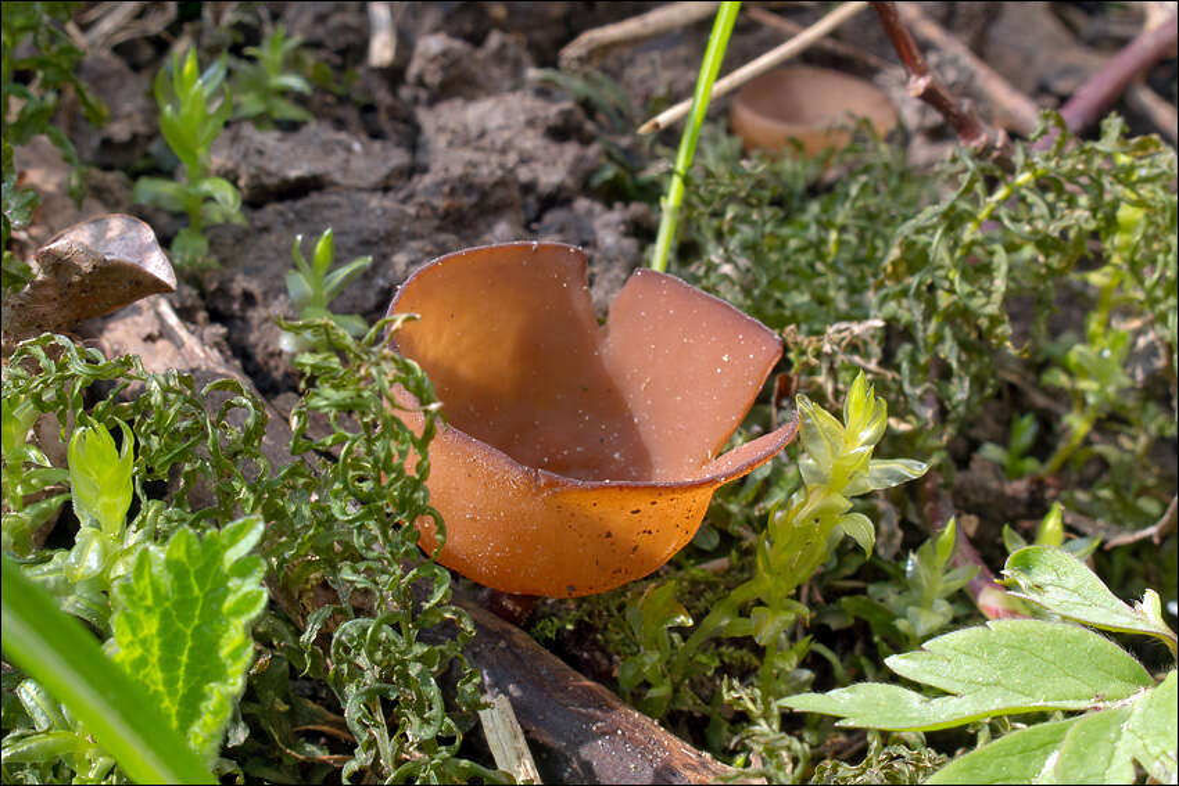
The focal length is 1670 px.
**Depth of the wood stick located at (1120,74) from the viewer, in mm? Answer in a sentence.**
Its depth is about 184 mm.

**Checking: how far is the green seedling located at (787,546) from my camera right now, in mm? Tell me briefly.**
123 mm.

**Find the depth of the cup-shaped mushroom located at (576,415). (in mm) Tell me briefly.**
Approximately 137 mm.

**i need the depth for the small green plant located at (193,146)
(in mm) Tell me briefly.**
Approximately 149 mm.

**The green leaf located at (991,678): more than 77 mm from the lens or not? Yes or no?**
Yes

